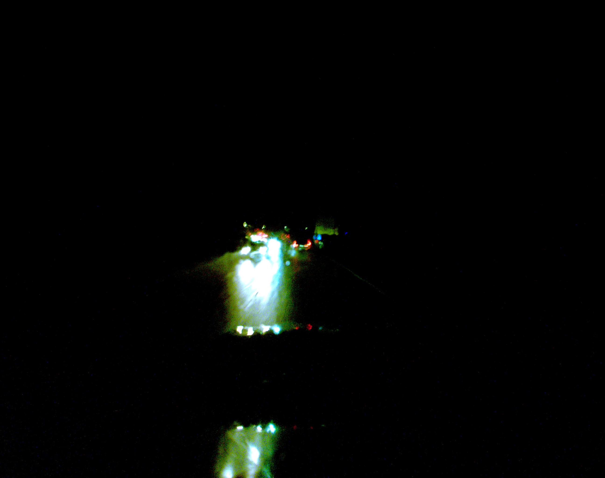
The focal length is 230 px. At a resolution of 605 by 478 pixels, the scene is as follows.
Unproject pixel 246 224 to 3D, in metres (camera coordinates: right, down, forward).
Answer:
(-8.08, -1.70, 30.53)

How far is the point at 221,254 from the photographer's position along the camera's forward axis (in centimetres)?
2327

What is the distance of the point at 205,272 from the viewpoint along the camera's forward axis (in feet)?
35.3

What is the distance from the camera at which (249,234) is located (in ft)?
99.6

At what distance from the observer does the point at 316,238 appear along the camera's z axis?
40.9 m

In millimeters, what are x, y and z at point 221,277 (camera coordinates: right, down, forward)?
(-3443, 1596, 9157)

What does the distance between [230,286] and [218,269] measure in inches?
192

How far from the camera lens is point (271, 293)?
6.34m

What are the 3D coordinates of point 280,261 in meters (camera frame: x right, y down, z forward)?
(-1.76, 1.56, 15.20)

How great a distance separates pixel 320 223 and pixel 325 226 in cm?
96

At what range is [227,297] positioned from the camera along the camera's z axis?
6009 millimetres

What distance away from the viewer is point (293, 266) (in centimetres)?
1228

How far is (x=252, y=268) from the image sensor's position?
11.8 meters

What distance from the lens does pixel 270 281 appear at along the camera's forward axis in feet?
26.5
